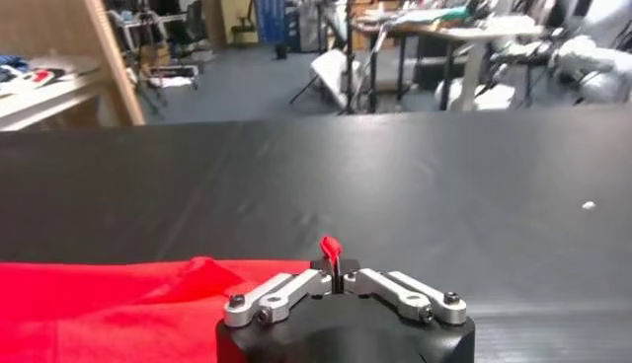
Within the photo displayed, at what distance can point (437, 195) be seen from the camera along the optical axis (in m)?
0.300

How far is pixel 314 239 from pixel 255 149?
19.1 centimetres

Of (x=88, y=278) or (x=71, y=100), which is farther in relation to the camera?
(x=71, y=100)

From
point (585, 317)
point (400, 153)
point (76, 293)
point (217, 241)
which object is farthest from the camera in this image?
point (400, 153)

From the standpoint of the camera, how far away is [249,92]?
12.576 ft

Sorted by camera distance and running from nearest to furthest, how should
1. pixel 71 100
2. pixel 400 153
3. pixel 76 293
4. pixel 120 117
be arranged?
pixel 76 293, pixel 400 153, pixel 71 100, pixel 120 117

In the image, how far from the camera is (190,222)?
28.6cm

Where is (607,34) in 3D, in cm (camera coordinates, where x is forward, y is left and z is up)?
(133.9, -120.1, 63.5)

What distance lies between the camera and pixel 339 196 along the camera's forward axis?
30.7 cm

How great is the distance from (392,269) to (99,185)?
321 mm

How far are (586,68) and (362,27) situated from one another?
125.2 cm

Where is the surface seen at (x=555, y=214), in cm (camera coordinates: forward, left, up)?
(26.6, -19.6, -2.3)

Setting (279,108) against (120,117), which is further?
(279,108)

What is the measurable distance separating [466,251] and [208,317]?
18.4cm

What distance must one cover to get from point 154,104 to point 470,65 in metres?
3.331

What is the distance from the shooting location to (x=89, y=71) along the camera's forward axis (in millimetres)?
963

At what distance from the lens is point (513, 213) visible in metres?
0.271

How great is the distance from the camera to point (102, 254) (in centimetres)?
25.6

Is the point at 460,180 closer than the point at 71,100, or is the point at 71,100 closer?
the point at 460,180

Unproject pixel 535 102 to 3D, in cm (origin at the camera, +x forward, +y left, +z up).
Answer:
(280.8, -189.7, 74.3)

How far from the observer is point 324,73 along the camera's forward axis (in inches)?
117.79

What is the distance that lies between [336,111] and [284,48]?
10.829 ft

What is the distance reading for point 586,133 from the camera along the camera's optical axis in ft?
1.291
